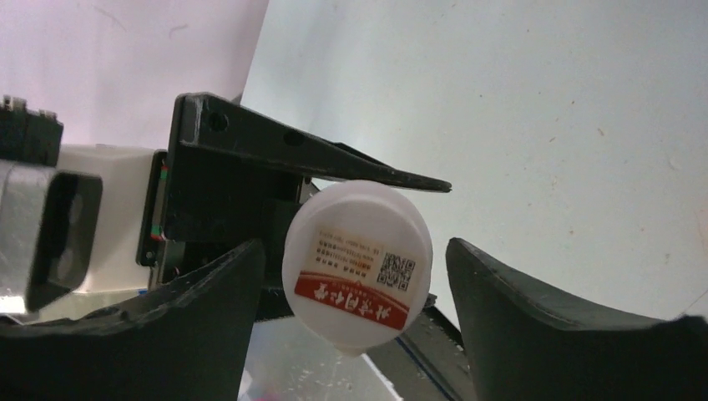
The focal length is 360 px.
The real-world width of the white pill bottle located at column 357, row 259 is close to 0.054 metres.
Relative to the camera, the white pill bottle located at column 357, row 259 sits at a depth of 0.118 metres.
